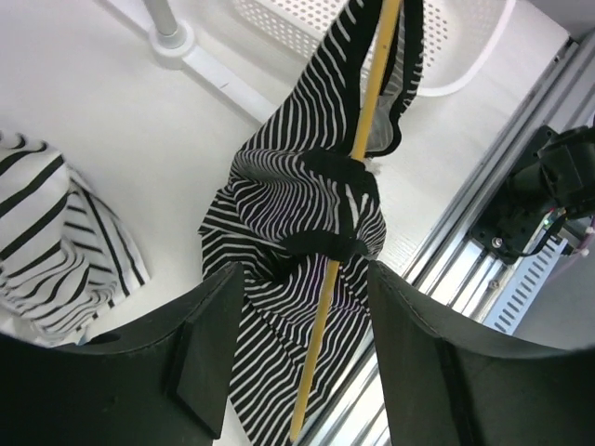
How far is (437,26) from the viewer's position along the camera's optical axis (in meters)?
0.514

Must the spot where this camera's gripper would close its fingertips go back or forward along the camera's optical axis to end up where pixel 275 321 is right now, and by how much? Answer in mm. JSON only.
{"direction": "forward", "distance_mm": 244}

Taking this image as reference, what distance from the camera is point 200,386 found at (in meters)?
0.090

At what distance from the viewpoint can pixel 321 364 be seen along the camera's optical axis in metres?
0.409

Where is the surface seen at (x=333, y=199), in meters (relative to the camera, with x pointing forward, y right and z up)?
(0.172, 0.015, 0.011)

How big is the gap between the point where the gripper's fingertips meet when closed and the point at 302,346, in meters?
0.275

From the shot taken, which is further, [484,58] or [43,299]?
[484,58]

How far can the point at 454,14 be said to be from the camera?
0.516 meters

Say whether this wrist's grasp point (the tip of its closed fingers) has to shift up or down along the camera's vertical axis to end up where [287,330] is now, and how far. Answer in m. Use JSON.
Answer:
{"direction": "down", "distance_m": 0.097}

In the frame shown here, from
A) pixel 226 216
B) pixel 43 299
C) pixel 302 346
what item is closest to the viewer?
pixel 43 299

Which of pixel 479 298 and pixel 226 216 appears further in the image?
pixel 479 298

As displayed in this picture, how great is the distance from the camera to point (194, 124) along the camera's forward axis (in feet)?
1.499

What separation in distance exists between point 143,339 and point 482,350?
6.4cm

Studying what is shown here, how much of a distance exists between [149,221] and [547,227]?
1.657ft

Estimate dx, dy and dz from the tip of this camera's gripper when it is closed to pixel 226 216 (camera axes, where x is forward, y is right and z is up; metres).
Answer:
(0.224, -0.079, 0.027)

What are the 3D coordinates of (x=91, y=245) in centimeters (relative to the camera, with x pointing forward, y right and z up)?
(40.7, -23.8, -2.5)

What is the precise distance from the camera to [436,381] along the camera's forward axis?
69mm

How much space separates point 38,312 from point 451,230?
1.464 feet

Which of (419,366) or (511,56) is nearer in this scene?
(419,366)

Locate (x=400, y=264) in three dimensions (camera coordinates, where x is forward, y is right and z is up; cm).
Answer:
(45.4, 12.2, -5.1)

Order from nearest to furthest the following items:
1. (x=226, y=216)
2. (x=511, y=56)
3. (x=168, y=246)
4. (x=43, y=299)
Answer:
(x=43, y=299), (x=226, y=216), (x=168, y=246), (x=511, y=56)

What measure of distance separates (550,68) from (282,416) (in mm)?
609

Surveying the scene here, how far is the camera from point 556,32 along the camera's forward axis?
539mm

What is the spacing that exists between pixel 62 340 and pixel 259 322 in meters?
0.202

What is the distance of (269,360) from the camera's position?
39.6cm

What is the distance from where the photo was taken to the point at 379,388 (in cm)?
42.5
